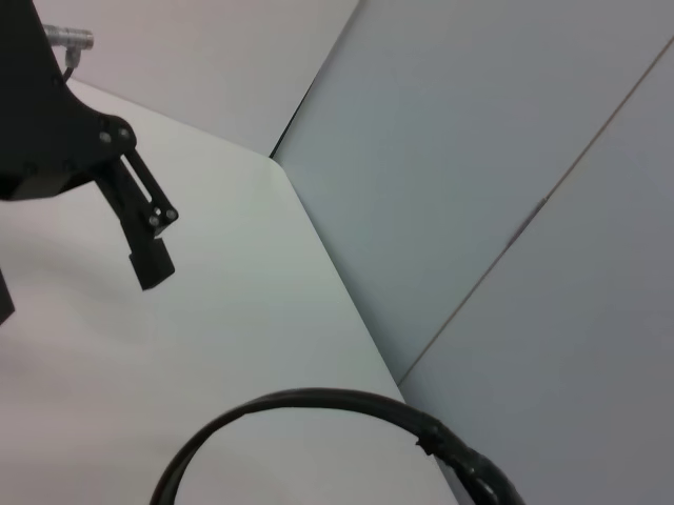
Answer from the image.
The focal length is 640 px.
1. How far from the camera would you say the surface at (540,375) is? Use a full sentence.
The surface at (540,375) has a depth from the camera of 466 millimeters.
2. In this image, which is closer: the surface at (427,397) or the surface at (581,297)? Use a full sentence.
Looking at the surface at (427,397) and the surface at (581,297), the camera sits closer to the surface at (581,297).
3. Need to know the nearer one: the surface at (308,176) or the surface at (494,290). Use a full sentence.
Out of the surface at (308,176) and the surface at (494,290), closest to the camera is the surface at (494,290).
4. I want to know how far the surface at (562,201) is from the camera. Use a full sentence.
The image puts the surface at (562,201) at a depth of 483 millimeters.
